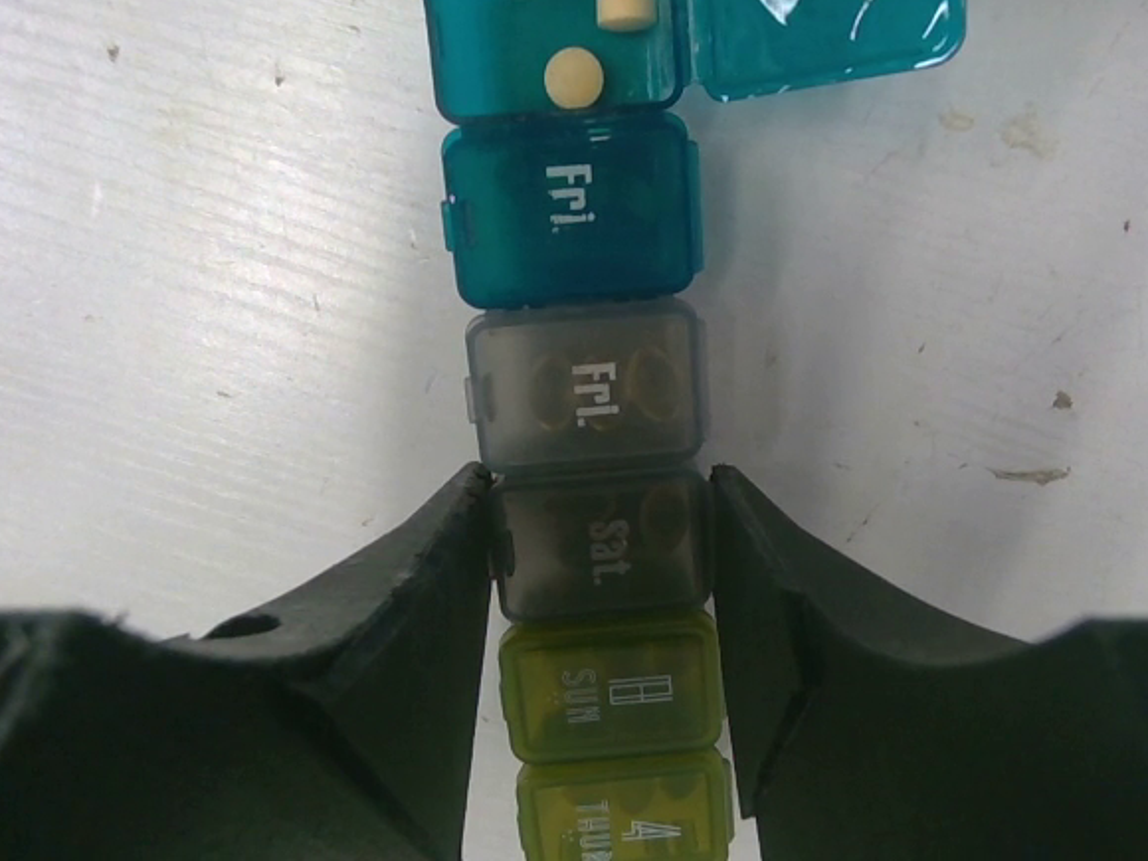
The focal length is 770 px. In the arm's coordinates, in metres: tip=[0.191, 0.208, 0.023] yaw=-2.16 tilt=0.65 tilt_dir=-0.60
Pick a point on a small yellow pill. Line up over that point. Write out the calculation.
Small yellow pill: at (573, 78)
Going straight down, the gripper lands at: (605, 482)
Error right in the image ≈ -0.005 m
Error up in the image ≈ 0.070 m
Image right, in the arm's axes = (cos(yaw), sin(yaw)) = (cos(-2.16), sin(-2.16)) = (-0.556, -0.831)
Image up, in the arm's axes = (-sin(yaw), cos(yaw)) = (0.831, -0.556)
Move = error right × image right + error up × image up = -0.005 × (-0.556, -0.831) + 0.070 × (0.831, -0.556) = (0.061, -0.035) m
Goal = tip + move = (0.191, 0.208) + (0.061, -0.035) = (0.252, 0.173) m
Length of the move = √(0.061² + (-0.035)²) = 0.070 m
Lined up to begin with (within 0.02 m)? 0.070 ≥ 0.02, so no
